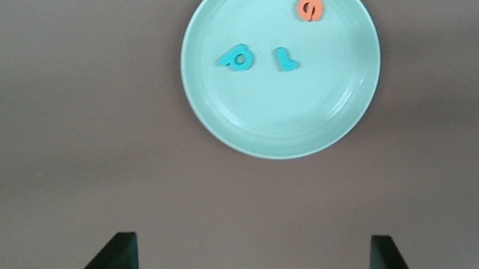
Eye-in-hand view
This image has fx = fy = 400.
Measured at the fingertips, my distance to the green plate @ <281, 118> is 27 centimeters.
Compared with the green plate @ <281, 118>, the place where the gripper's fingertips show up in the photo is lower.
